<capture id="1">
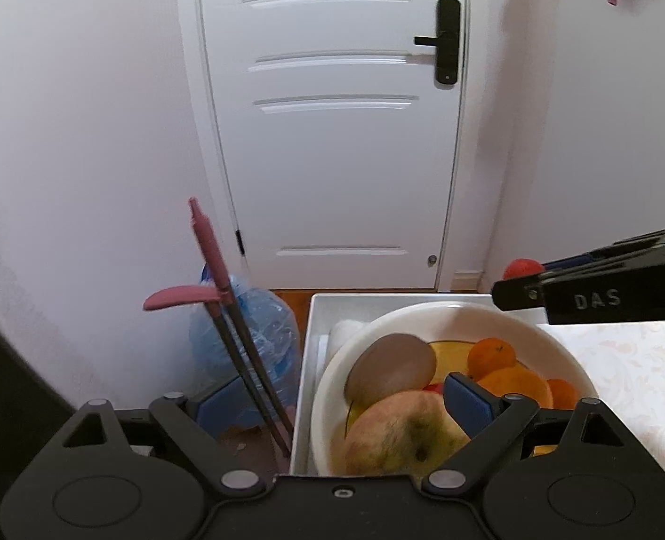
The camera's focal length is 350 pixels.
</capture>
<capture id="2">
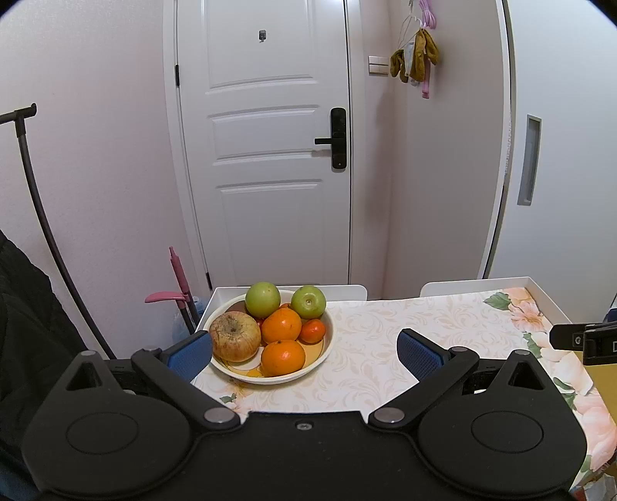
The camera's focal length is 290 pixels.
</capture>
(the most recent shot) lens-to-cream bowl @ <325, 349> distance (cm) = 39.1
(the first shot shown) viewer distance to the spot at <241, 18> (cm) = 80.2
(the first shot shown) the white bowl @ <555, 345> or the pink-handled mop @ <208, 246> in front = white bowl
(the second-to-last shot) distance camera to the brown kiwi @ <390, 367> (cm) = 21.2
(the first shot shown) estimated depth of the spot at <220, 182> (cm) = 113.9
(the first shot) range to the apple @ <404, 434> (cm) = 14.9
